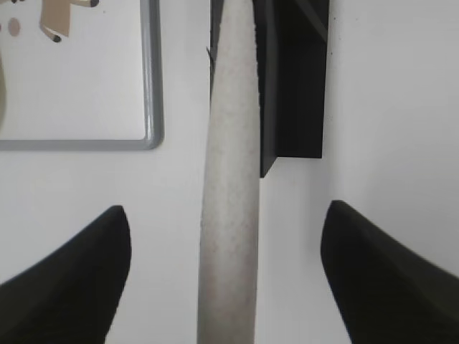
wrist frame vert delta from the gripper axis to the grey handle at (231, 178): up by 2.2 centimeters
